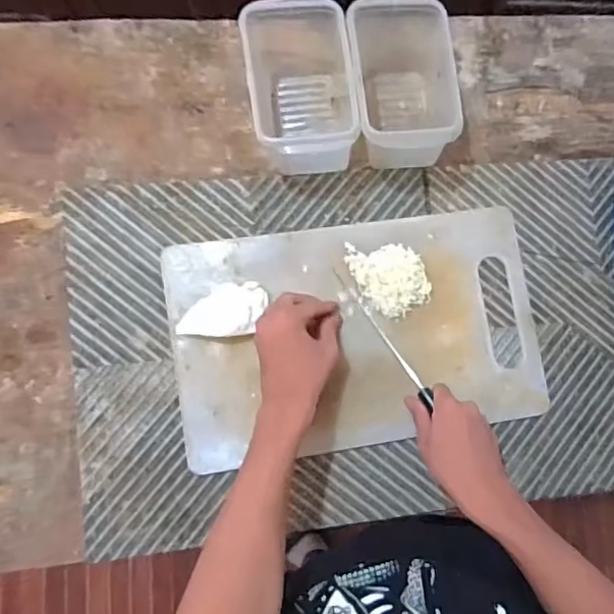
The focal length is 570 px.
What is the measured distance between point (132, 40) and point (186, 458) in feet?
1.578

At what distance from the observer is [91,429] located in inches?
24.98

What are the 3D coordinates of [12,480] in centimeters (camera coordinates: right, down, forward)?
(-29.7, 18.5, 63.8)

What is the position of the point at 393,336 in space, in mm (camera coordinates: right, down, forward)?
(99, 35, 625)

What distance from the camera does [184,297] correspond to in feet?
2.130

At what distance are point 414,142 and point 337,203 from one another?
0.115 metres

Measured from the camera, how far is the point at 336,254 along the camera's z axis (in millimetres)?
651

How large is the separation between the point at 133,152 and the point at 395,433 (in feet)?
1.403

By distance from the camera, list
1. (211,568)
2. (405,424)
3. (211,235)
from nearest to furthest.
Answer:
(211,568)
(405,424)
(211,235)

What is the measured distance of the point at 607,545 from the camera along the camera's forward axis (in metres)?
1.305

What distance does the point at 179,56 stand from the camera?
736 millimetres

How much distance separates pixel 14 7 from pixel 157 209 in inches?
42.56

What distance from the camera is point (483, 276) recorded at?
2.099 ft

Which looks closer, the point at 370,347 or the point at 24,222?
the point at 370,347

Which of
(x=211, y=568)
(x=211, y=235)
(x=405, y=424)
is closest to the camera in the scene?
(x=211, y=568)

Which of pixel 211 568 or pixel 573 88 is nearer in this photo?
pixel 211 568

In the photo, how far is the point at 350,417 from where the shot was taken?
61.1 centimetres

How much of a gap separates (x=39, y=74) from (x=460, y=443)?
622mm

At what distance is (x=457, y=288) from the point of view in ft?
2.090

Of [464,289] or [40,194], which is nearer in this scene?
[464,289]

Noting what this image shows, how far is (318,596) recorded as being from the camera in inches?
17.97

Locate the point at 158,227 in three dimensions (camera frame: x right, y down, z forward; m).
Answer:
(-0.153, -0.081, 0.679)

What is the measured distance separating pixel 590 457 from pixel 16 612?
144.6 cm
